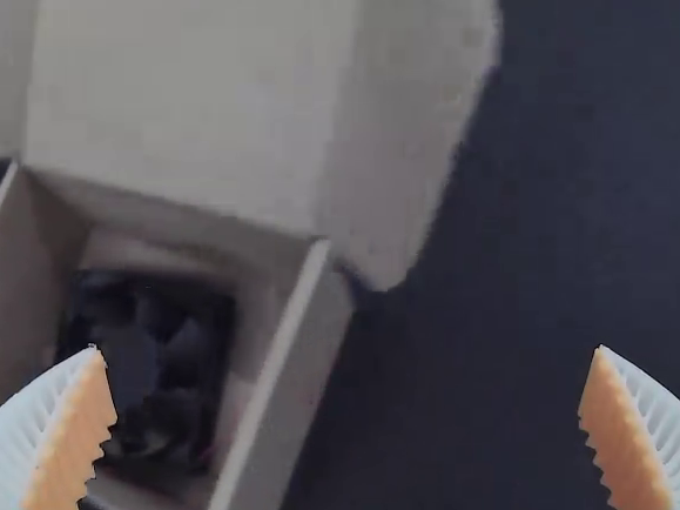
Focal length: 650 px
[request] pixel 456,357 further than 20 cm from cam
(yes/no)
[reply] yes
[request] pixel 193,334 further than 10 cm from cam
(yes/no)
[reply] yes
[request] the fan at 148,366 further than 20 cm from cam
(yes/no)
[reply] yes
